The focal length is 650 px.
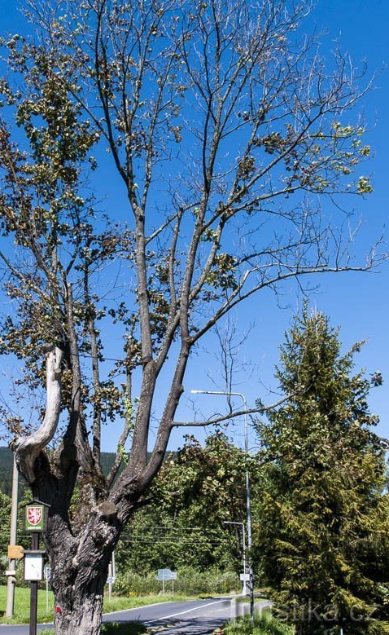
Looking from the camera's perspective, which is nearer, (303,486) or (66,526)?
(66,526)

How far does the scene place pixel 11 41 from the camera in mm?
14523

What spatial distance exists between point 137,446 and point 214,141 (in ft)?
22.4

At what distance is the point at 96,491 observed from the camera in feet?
51.5

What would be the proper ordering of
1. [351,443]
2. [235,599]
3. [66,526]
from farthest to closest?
[235,599]
[351,443]
[66,526]

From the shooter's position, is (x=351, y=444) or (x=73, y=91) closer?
(x=73, y=91)

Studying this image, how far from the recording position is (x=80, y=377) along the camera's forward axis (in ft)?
52.2

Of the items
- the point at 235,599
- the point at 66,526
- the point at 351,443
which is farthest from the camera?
the point at 235,599

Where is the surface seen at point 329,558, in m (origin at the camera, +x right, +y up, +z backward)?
(3.55, -6.30, -16.87)

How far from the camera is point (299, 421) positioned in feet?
63.0

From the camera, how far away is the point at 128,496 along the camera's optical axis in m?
13.1

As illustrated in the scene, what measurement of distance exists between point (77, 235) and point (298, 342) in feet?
29.1

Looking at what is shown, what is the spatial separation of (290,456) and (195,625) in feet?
34.2

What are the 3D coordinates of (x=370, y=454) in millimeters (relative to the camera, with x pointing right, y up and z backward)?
(5135, -3987, -18887)

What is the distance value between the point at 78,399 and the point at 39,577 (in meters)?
5.09

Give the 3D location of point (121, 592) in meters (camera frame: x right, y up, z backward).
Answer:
(-6.54, -24.62, -57.65)

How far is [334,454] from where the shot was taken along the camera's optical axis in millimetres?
16529

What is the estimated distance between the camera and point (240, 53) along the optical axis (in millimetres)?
14000

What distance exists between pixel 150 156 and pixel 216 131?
1833 mm

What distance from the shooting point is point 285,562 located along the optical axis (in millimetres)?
18020

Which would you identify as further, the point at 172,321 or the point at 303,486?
the point at 303,486

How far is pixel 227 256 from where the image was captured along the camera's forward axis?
14.8 metres

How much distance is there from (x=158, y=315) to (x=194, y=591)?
5338 centimetres
